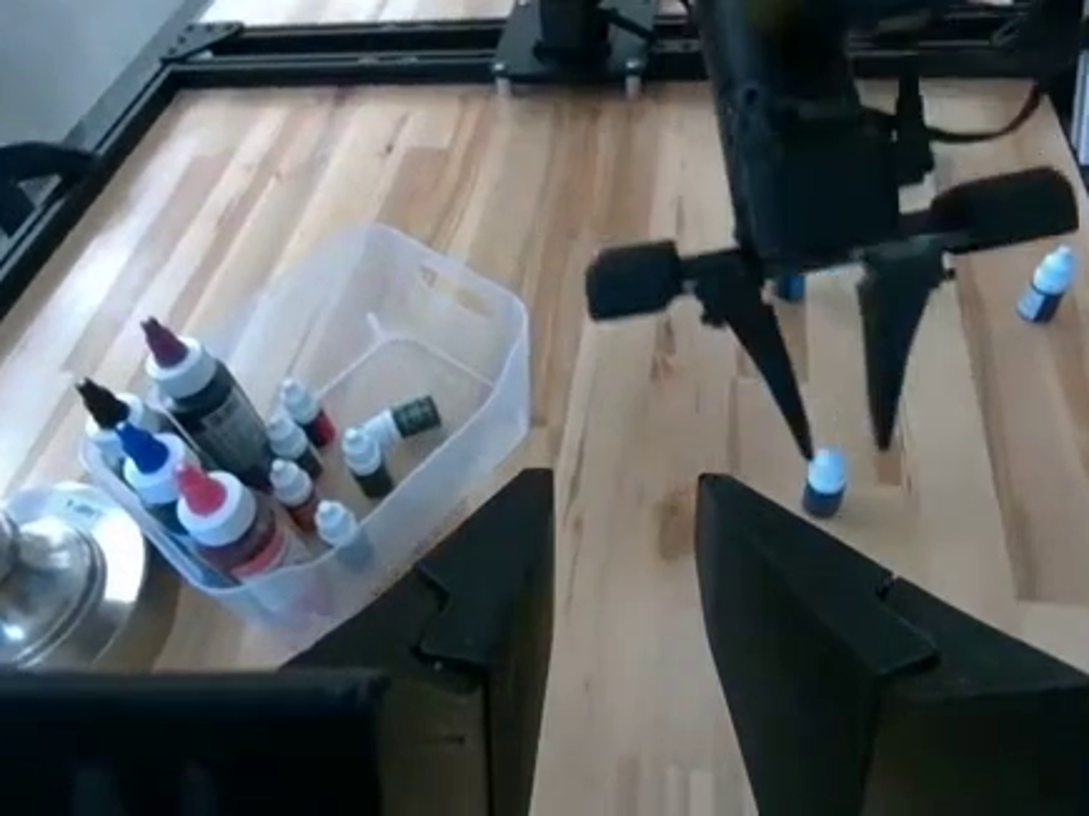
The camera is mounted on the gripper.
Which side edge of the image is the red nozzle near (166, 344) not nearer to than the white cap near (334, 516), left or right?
Right.
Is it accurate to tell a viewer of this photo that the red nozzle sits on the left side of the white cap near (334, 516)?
Yes.
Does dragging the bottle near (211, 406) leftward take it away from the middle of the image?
Yes.
